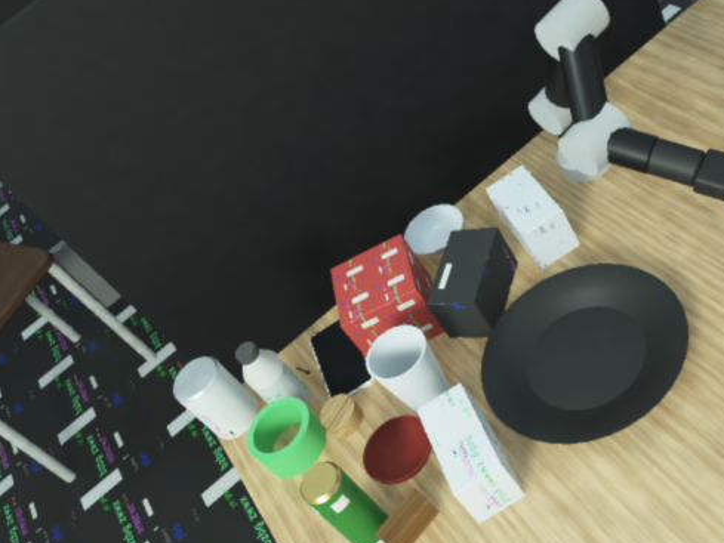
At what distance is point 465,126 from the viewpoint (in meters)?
1.827

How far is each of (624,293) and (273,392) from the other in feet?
1.597

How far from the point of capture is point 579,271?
1.250 metres

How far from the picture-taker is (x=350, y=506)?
3.604 feet

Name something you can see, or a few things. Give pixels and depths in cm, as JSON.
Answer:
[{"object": "cylinder", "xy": [341, 416], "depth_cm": 128.7}, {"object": "box", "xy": [533, 216], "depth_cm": 127.8}]

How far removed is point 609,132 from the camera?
110.3 centimetres

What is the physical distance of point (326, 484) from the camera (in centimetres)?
108.4

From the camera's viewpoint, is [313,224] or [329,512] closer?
[329,512]

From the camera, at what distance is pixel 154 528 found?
2348 mm

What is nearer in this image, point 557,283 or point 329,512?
point 329,512

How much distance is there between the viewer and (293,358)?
1.443 meters

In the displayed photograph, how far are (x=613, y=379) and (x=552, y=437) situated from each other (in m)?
0.105

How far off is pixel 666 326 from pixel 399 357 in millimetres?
342

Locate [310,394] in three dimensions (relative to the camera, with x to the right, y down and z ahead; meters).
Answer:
(-0.072, 0.173, 1.373)

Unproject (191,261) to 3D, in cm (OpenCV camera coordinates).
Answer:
(-29.4, -1.8, 169.7)

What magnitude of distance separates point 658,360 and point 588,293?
0.148 m

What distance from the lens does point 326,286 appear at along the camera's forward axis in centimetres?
185.6

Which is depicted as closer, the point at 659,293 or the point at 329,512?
the point at 329,512
